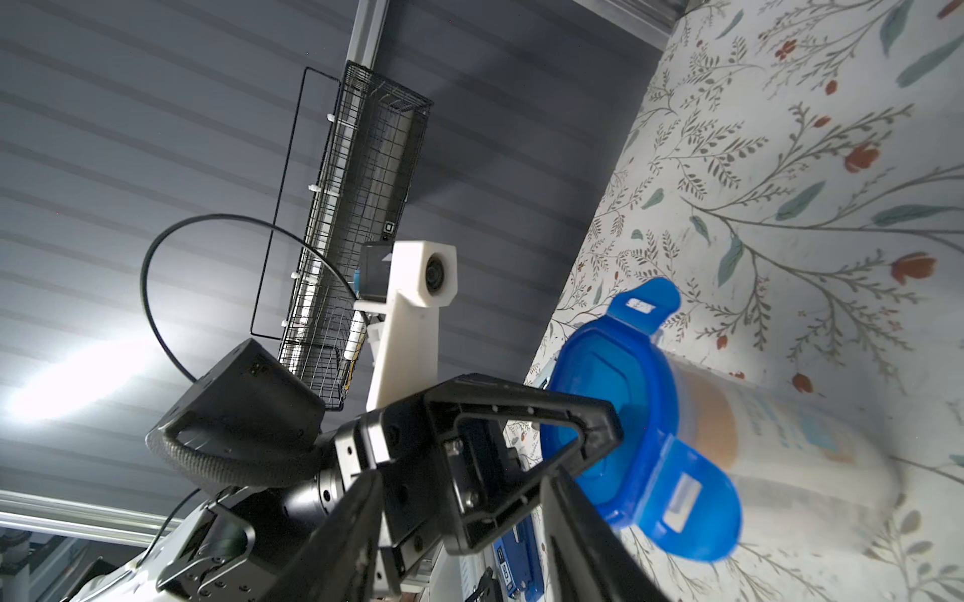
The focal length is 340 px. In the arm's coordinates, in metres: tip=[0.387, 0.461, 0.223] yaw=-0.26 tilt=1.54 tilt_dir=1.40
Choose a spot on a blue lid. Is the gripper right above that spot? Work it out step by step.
Blue lid: pixel (654, 479)
Spot straight below the gripper: (701, 548)
Error right in the picture ~ 0.005 m (as if seen from straight overhead; perspective puts the point's pixel left of the landing spot)
Error up in the picture ~ 0.016 m
Picture right, in the arm's axes = (cos(yaw), sin(yaw)) = (cos(-0.26), sin(-0.26)) = (0.966, -0.257)
Picture up, in the arm's axes = (-sin(yaw), cos(yaw)) = (0.257, 0.966)
Move = error right * picture right + error up * picture up = 0.005 * (0.966, -0.257) + 0.016 * (0.257, 0.966) = (0.009, 0.014) m
New position = tip + move = (0.387, 0.461) + (0.009, 0.014) = (0.396, 0.475) m
Length of the move = sqrt(0.009**2 + 0.014**2) = 0.017 m
Lined up (within 0.02 m)? 0.017 < 0.02, so yes
